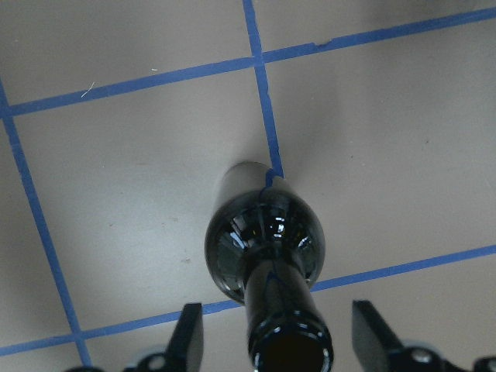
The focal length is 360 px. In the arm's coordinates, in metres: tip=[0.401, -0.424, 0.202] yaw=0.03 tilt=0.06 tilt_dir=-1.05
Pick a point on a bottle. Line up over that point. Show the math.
Bottle: pixel (266, 246)
Going straight down, the gripper lands at: (255, 213)
Error right in the picture ≈ -0.002 m
Error up in the picture ≈ 0.025 m (measured parallel to the ground, though from here the point appears below the landing spot)
Picture right, in the arm's axes = (cos(yaw), sin(yaw)) = (cos(0.03), sin(0.03)) = (1.000, 0.030)
Picture up, in the arm's axes = (-sin(yaw), cos(yaw)) = (-0.030, 1.000)
Move = error right · picture right + error up · picture up = -0.002 · (1.000, 0.030) + 0.025 · (-0.030, 1.000) = (-0.003, 0.025) m
Goal = tip + move = (0.401, -0.424) + (-0.003, 0.025) = (0.398, -0.399) m
Distance to move = √((-0.003)² + 0.025²) = 0.025 m
Already lined up (within 0.02 m)? 0.025 ≥ 0.02, so no
